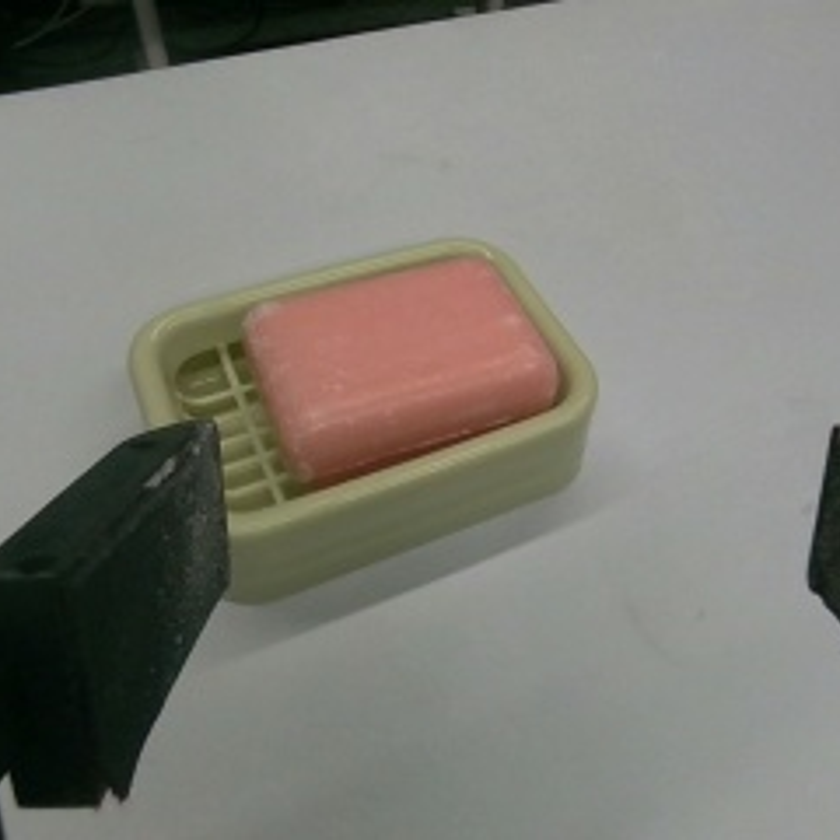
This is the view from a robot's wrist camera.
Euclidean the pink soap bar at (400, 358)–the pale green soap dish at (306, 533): 52 mm.
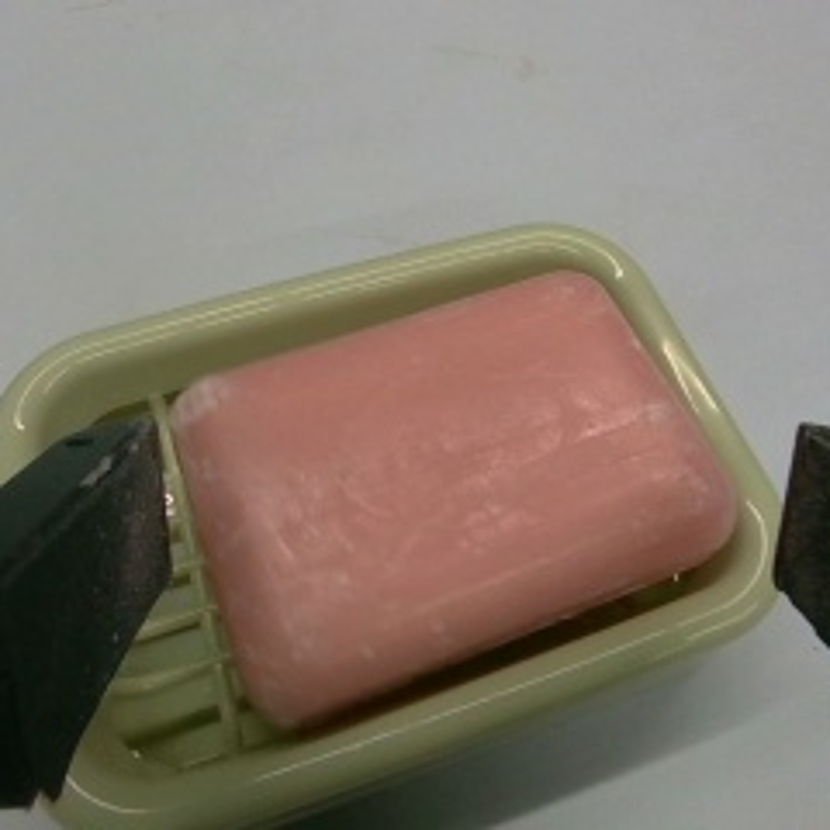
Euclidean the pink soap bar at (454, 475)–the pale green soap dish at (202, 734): 58 mm.
